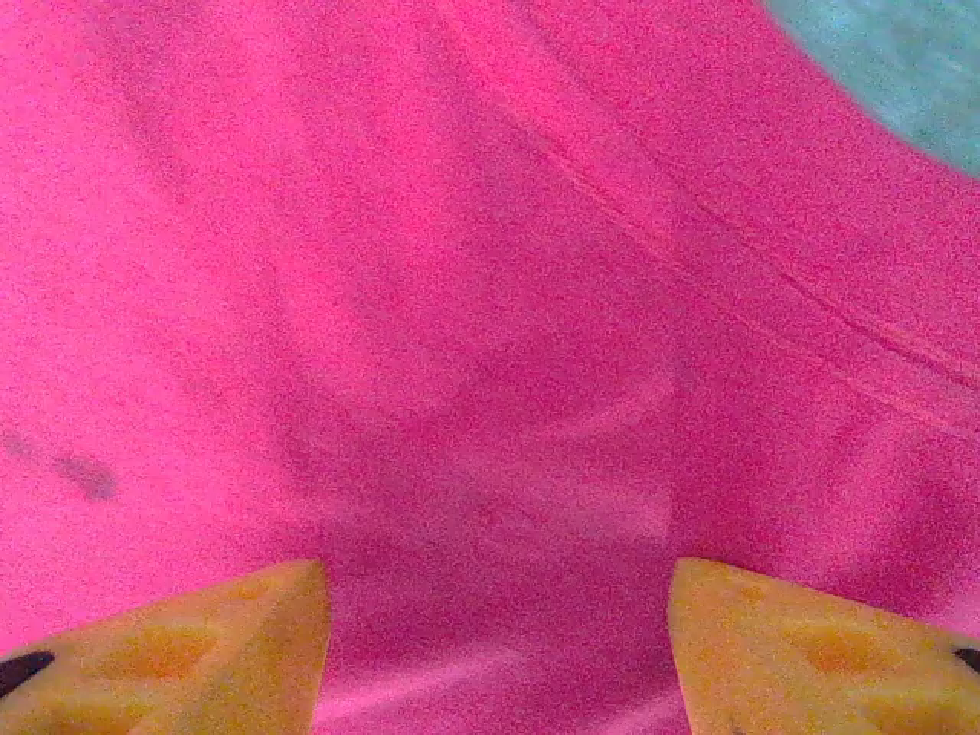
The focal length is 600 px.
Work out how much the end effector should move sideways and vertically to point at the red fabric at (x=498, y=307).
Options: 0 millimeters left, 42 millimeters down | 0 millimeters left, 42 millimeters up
0 millimeters left, 42 millimeters up
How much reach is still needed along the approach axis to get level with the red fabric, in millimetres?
14 millimeters.
